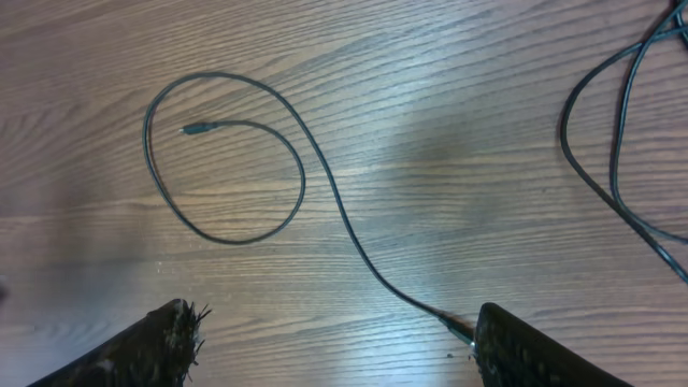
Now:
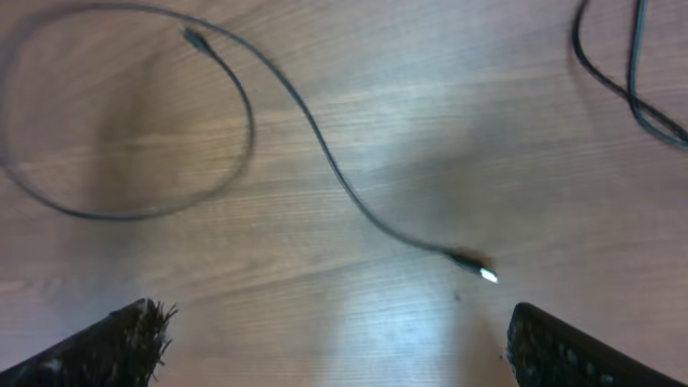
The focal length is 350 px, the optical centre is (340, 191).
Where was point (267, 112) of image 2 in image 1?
[268, 180]
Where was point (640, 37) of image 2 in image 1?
[621, 131]
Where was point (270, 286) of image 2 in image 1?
[273, 338]
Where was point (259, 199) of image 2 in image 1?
[262, 259]
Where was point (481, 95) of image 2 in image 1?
[474, 175]
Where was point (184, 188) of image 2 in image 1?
[189, 246]
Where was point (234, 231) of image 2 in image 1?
[238, 288]
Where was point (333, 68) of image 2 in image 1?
[334, 143]
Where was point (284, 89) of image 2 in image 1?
[286, 160]
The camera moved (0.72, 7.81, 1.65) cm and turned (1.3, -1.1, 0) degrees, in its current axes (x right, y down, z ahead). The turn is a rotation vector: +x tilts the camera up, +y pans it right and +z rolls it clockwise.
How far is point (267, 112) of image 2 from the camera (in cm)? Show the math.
Match in image 1: (268, 180)
Lens distortion: small
Without the rotation = (268, 180) rotated by (-1.3, 1.1, 0) degrees = (275, 188)
Disparity in y = 188 − 112 = 76 px
Pixels from centre = 188 − 191 = -3 px
Depth = (focal length × move down − pixels from centre × move ahead) ÷ disparity = (350 × 7.81 − (-3) × 1.65) ÷ 76 = (2733.5 − (-4.95)) ÷ 76 = 2738.45 ÷ 76 = 36.0 cm
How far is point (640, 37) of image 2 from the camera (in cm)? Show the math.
Match in image 1: (621, 131)
Lens distortion: small
Without the rotation = (621, 131) rotated by (-1.3, 1.1, 0) degrees = (631, 138)
Disparity in y = 138 − 37 = 101 px
Pixels from centre = 138 − 191 = -53 px
Depth = (focal length × move down − pixels from centre × move ahead) ÷ disparity = (350 × 7.81 − (-53) × 1.65) ÷ 101 = (2733.5 − (-87.45)) ÷ 101 = 2820.95 ÷ 101 = 27.9 cm
